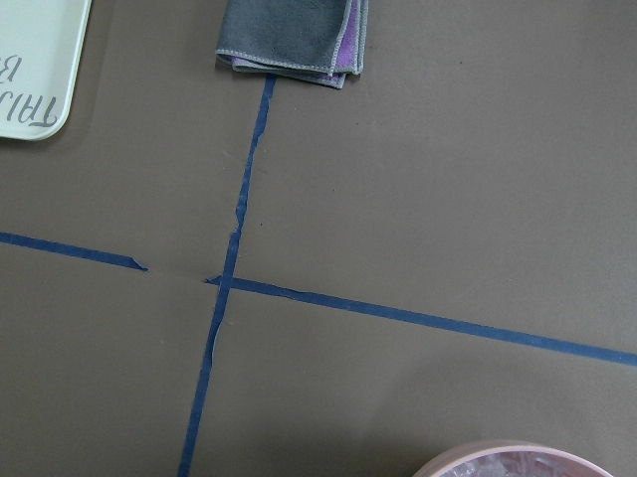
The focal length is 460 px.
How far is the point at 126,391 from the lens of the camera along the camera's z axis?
41.5 centimetres

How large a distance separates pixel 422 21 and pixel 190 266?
1.051 ft

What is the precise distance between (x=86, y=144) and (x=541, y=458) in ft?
1.578

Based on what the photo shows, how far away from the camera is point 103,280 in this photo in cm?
42.7

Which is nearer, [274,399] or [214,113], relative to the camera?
[274,399]

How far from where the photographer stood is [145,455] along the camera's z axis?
0.408 metres

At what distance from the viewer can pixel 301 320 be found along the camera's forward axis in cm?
41.5

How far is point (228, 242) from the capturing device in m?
0.426

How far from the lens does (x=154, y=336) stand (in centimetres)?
41.9

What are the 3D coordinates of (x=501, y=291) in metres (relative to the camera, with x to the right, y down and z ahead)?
(0.162, 0.049, 0.411)

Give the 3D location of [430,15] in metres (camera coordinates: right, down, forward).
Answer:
(0.106, -0.213, 0.441)

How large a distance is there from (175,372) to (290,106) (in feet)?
0.877

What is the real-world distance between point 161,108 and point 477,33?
0.310 metres

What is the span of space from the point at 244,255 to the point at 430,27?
28.0 centimetres

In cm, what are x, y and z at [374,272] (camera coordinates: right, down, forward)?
(5.0, 3.3, 41.8)

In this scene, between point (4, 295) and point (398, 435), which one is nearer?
point (398, 435)

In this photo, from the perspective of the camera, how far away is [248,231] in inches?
16.79

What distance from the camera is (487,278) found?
41.3cm

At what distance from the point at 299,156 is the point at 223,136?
0.075 m

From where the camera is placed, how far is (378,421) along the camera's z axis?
0.403m

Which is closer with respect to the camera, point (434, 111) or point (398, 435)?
point (398, 435)
